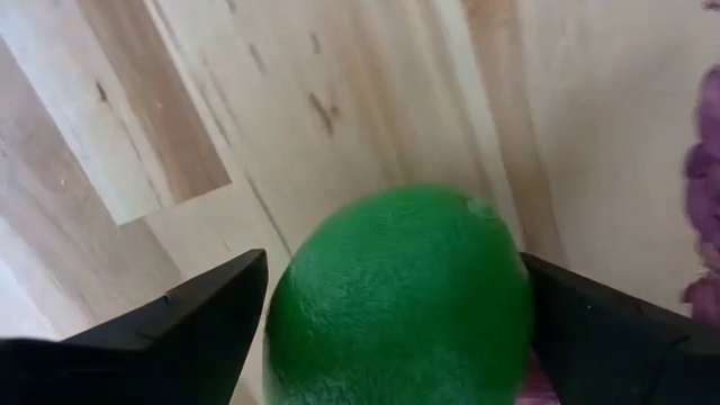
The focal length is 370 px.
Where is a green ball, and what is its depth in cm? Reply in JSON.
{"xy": [398, 326], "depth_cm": 7.7}
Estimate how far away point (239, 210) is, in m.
0.13
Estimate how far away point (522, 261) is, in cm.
9.4
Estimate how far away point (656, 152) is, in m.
0.13
